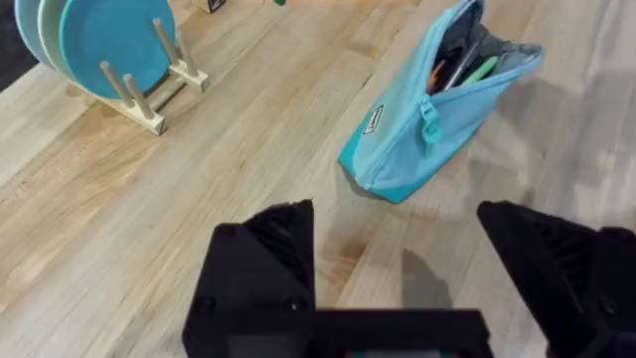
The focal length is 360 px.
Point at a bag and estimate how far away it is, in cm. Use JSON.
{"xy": [418, 125], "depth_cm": 29.6}
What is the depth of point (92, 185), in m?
0.343
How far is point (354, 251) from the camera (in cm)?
33.4
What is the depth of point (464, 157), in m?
0.385
